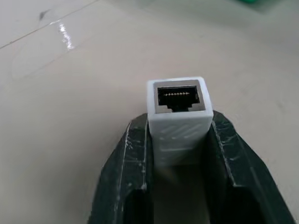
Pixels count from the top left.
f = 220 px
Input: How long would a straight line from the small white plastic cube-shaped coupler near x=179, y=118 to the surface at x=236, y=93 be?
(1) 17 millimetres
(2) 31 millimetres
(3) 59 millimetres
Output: (3)
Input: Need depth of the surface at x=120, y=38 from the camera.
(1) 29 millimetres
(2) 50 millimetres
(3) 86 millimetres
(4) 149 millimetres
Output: (4)
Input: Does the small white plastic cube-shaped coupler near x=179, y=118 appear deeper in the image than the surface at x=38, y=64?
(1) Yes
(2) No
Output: (2)
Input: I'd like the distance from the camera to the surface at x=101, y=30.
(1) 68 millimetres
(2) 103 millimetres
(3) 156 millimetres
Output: (3)
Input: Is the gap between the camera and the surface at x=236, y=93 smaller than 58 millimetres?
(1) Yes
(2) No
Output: (2)
